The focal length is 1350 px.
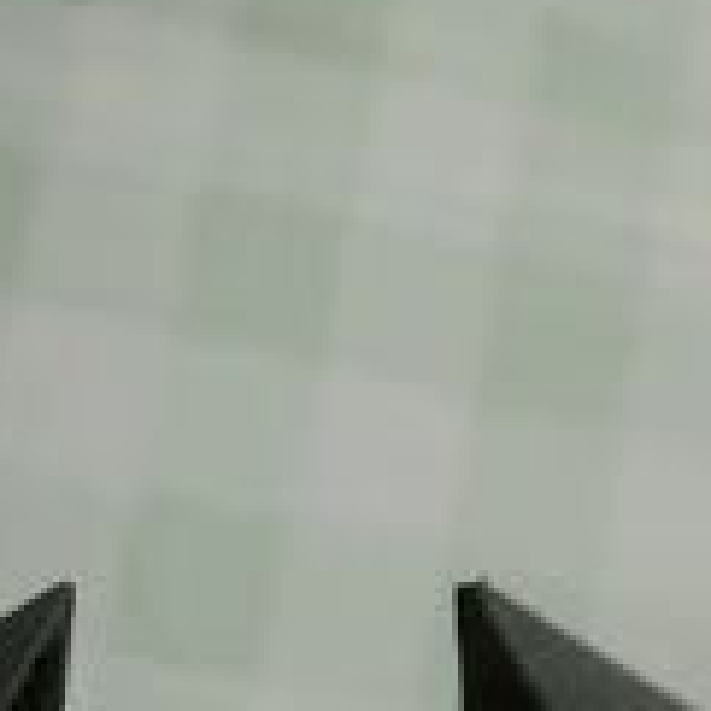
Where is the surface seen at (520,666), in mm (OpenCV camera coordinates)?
(19, 37, 162)

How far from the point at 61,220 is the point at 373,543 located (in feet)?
0.374

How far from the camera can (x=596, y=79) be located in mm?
370

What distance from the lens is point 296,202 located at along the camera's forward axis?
35.0 centimetres

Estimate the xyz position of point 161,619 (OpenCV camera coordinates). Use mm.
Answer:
(-47, 65, 325)

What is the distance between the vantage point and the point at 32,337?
0.334 meters

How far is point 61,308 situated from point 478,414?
0.360 feet

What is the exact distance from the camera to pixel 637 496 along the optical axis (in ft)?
1.152

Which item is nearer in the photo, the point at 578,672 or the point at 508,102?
the point at 578,672

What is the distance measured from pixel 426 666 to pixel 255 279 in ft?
0.348

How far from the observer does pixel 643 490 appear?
0.352 metres

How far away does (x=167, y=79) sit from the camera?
1.150 feet

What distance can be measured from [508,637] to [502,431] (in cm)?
18.2

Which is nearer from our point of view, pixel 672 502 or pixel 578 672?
pixel 578 672

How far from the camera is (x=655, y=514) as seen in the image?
351mm

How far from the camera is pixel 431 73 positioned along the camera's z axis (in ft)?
1.190

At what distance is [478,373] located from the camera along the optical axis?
0.351 meters

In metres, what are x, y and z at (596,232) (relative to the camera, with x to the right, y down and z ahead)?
(0.063, -0.033, 0.363)

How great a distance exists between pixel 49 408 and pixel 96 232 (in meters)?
0.047

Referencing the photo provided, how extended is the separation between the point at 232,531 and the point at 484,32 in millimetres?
150
